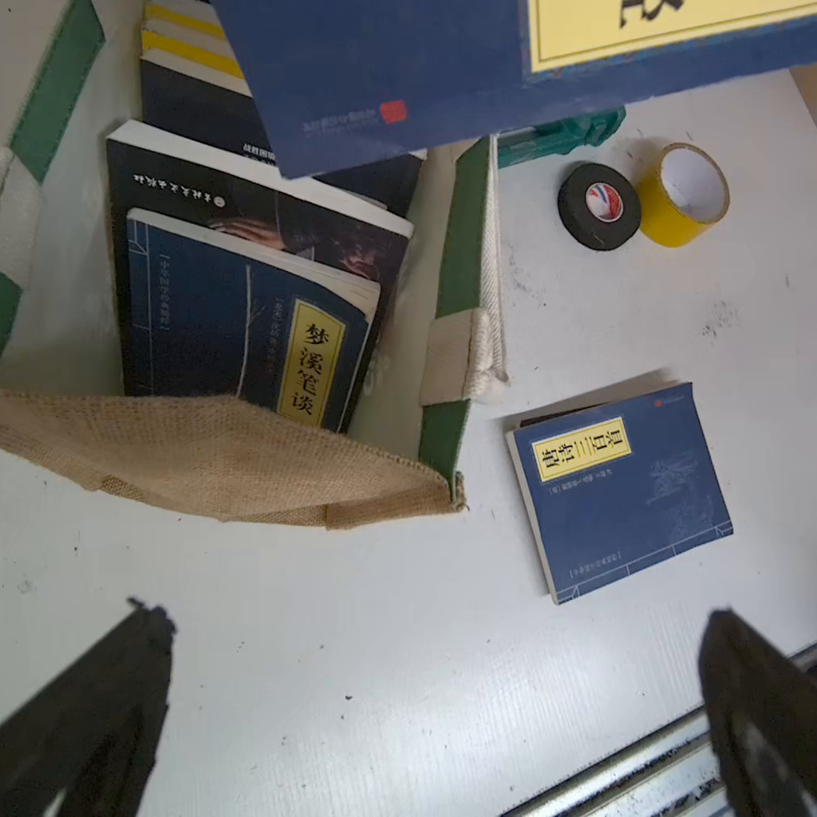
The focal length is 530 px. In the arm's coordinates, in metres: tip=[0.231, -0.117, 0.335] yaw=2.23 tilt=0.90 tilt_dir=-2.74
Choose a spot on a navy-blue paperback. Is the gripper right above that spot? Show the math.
Navy-blue paperback: pixel (417, 9)
Spot straight below the gripper: (301, 589)
Error right in the image ≈ -0.007 m (as if seen from straight overhead; perspective puts the point's pixel right of the landing spot)
Error up in the image ≈ 0.137 m
Image right, in the arm's axes = (cos(yaw), sin(yaw)) = (cos(2.23), sin(2.23)) = (-0.612, 0.790)
Image up, in the arm's axes = (-sin(yaw), cos(yaw)) = (-0.790, -0.612)
Move = error right × image right + error up × image up = -0.007 × (-0.612, 0.790) + 0.137 × (-0.790, -0.612) = (-0.104, -0.089) m
Goal = tip + move = (0.231, -0.117) + (-0.104, -0.089) = (0.127, -0.206) m
Length of the move = √((-0.104)² + (-0.089)²) = 0.137 m
Lined up (within 0.02 m)? 0.137 ≥ 0.02, so no
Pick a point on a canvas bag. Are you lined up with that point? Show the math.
Canvas bag: pixel (171, 448)
Spot straight below the gripper: (301, 589)
Error right in the image ≈ -0.067 m
Error up in the image ≈ 0.051 m
Image right, in the arm's axes = (cos(yaw), sin(yaw)) = (cos(2.23), sin(2.23)) = (-0.612, 0.790)
Image up, in the arm's axes = (-sin(yaw), cos(yaw)) = (-0.790, -0.612)
Move = error right × image right + error up × image up = -0.067 × (-0.612, 0.790) + 0.051 × (-0.790, -0.612) = (0.001, -0.084) m
Goal = tip + move = (0.231, -0.117) + (0.001, -0.084) = (0.232, -0.201) m
Length of the move = √(0.001² + (-0.084)²) = 0.084 m
Lined up (within 0.02 m)? 0.084 ≥ 0.02, so no
